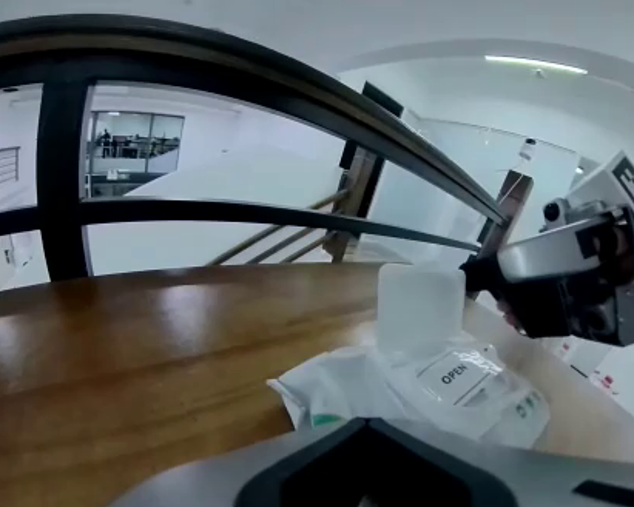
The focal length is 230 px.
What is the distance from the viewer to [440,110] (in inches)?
130.24

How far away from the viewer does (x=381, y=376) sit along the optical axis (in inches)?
4.38

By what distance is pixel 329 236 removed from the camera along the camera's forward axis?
8.085ft

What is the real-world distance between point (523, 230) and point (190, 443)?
3.551 m

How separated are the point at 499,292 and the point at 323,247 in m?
2.396

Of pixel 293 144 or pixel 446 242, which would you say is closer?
pixel 446 242

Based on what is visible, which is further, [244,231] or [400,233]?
[244,231]

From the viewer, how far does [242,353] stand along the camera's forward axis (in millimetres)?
168

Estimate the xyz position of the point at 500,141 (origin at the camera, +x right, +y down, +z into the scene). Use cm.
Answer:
(243.4, -172.3, 262.1)

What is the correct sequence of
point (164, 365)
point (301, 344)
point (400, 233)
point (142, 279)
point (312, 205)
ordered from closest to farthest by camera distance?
1. point (164, 365)
2. point (301, 344)
3. point (142, 279)
4. point (400, 233)
5. point (312, 205)

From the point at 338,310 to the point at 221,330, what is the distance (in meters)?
0.129

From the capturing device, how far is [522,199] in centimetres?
104.4

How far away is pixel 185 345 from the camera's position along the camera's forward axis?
0.534 feet

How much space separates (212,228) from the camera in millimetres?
1802

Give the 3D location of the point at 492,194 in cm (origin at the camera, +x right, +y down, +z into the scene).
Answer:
(235.0, -92.6, 271.3)

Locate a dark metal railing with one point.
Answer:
(246, 67)

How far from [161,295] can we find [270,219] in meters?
0.232

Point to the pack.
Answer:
(392, 386)

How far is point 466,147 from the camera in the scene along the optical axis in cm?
302.7
